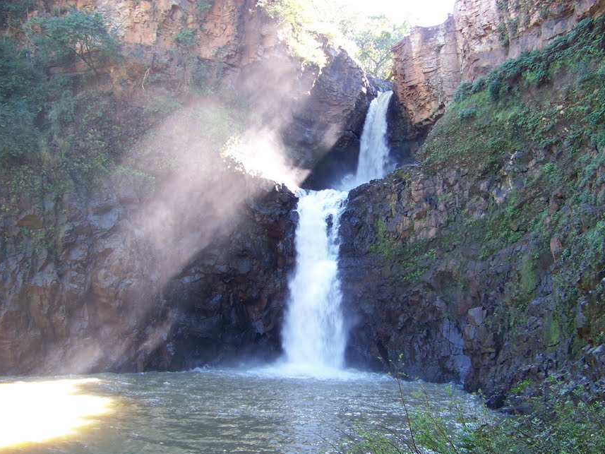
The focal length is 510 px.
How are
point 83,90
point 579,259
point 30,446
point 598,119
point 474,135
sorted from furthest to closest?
point 83,90 → point 474,135 → point 598,119 → point 579,259 → point 30,446

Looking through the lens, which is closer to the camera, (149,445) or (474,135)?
(149,445)

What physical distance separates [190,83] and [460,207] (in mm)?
13613

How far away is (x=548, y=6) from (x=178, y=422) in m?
17.4

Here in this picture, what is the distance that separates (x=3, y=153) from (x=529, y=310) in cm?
1801

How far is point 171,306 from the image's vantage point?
63.3 ft

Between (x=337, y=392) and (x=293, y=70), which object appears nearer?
(x=337, y=392)

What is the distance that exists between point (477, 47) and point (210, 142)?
461 inches

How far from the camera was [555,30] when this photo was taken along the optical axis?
1723 cm

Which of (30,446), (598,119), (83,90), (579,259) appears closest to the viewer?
(30,446)

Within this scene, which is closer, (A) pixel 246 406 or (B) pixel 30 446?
(B) pixel 30 446

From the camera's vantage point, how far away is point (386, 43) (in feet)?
137

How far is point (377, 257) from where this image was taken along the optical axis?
64.9ft

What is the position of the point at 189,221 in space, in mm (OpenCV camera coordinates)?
(-4460, -219, 20521)

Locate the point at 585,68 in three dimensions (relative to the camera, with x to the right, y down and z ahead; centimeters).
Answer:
(851, -477, 1514)

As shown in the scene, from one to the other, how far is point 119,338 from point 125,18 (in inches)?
570

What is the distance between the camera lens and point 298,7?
25362 millimetres

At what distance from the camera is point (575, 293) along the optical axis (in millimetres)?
11420

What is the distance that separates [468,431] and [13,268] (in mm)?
16201

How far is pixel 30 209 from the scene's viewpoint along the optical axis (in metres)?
18.3

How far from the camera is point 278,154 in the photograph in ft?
82.6

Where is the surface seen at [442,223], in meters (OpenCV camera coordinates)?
(4.95, -0.12, 17.95)

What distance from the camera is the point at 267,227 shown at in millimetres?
21384
